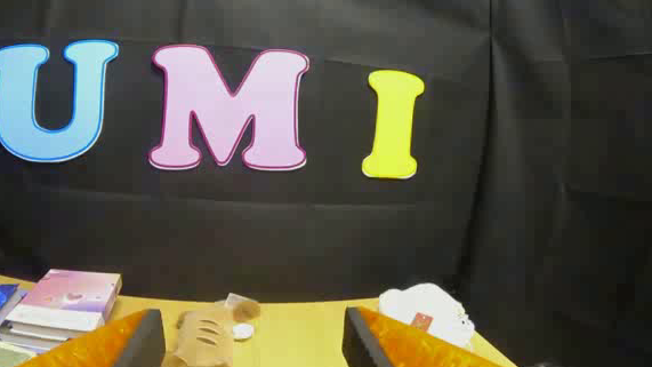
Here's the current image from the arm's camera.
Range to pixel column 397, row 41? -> 0.885 m
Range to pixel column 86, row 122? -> 0.695 m
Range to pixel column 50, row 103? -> 0.663 m
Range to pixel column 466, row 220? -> 1.032 m
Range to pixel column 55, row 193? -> 0.704 m
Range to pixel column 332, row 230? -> 0.905 m
